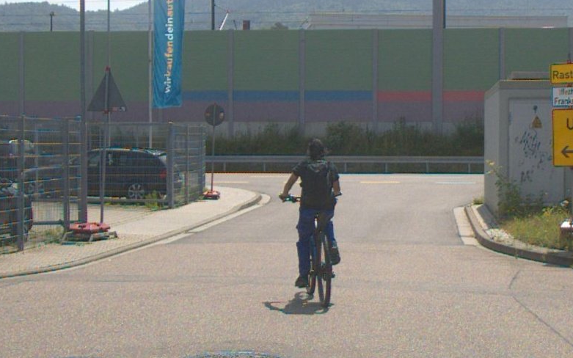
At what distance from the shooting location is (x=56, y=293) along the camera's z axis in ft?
42.3

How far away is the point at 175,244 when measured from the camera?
67.1 feet

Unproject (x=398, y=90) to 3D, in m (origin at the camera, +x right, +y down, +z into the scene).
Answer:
(5.76, -4.31, 60.49)

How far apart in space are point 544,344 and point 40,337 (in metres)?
4.09

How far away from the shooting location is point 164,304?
11.9 meters

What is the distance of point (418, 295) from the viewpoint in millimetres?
12918

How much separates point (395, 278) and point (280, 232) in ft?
30.7

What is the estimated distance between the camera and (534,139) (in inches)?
998

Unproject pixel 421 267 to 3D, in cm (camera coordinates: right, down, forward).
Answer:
(184, 115, 1613)

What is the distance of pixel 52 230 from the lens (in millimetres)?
23006

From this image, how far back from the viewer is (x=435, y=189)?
40.2 m

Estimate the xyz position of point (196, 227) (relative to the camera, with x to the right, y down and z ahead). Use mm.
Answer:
(-1924, 986, 25410)

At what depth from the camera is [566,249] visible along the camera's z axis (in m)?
18.1

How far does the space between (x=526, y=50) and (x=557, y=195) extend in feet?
116

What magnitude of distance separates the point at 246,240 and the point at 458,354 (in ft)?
40.1

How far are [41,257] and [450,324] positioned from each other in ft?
28.2

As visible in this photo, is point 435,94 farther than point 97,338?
Yes

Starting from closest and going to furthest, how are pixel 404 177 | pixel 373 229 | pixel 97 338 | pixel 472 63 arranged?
pixel 97 338 < pixel 373 229 < pixel 404 177 < pixel 472 63

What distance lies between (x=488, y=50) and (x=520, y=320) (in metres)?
50.1

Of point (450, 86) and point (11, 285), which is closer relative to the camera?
point (11, 285)

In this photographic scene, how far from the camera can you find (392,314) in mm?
11142

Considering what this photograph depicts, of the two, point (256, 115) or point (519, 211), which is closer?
point (519, 211)

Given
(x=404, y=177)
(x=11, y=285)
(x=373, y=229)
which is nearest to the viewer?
(x=11, y=285)
